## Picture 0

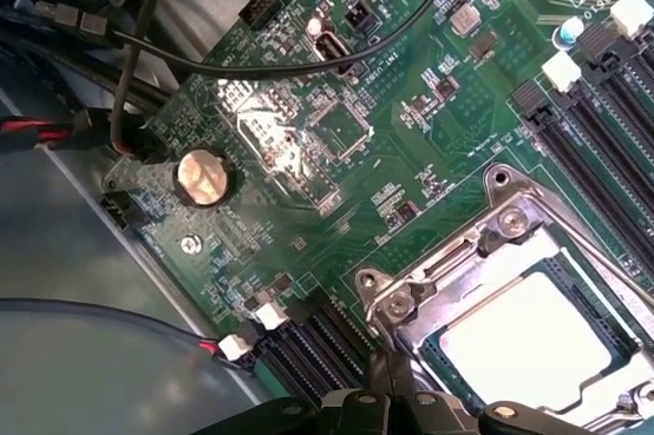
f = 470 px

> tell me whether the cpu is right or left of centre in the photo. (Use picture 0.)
right
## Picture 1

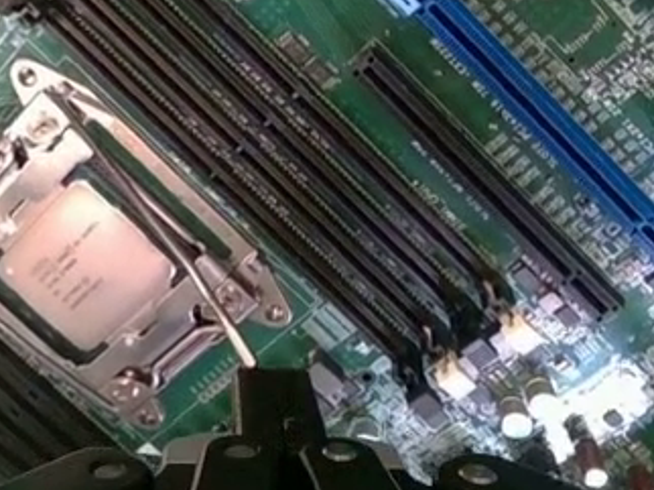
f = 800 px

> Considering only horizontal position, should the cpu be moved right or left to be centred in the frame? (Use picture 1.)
right
